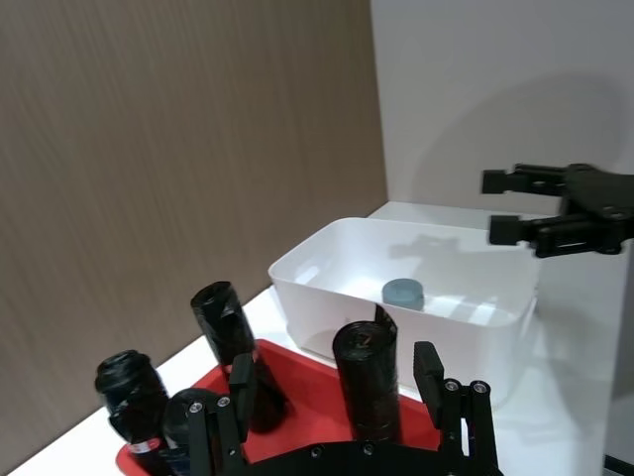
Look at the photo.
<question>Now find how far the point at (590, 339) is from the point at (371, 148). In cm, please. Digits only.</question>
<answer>57.5</answer>
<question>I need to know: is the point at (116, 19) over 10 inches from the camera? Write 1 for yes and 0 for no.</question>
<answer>1</answer>
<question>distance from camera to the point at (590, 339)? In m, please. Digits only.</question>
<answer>0.461</answer>
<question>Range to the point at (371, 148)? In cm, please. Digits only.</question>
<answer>89.2</answer>
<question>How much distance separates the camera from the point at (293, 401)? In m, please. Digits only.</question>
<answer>0.433</answer>
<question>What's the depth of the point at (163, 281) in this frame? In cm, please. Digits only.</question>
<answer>53.3</answer>
